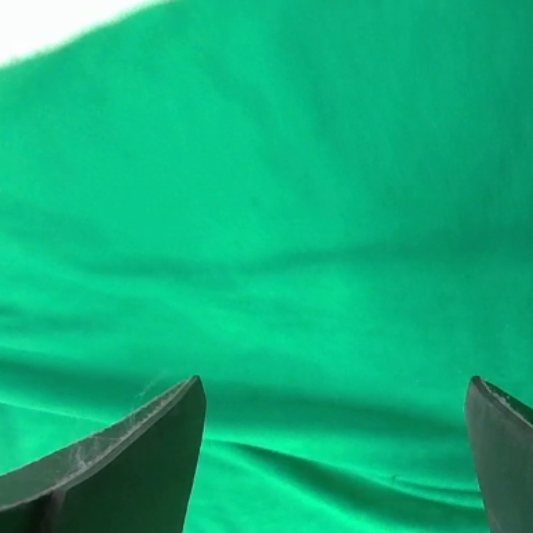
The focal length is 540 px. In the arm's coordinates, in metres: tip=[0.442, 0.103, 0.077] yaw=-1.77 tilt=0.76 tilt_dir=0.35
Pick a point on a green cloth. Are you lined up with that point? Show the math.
Green cloth: at (340, 201)
Where the gripper would land if it went straight down: (405, 342)
Offset right in the picture ≈ -0.026 m
Offset up in the picture ≈ 0.052 m
Picture right, in the arm's axes = (cos(yaw), sin(yaw)) = (cos(-1.77), sin(-1.77)) = (-0.198, -0.980)
Picture up, in the arm's axes = (-sin(yaw), cos(yaw)) = (0.980, -0.198)
Move = offset right * picture right + offset up * picture up = -0.026 * (-0.198, -0.980) + 0.052 * (0.980, -0.198) = (0.056, 0.015) m
Goal = tip + move = (0.442, 0.103) + (0.056, 0.015) = (0.498, 0.118) m
Distance to move = sqrt(0.056^2 + 0.015^2) = 0.058 m
Lined up (within 0.02 m)? 0.058 >= 0.02, so no
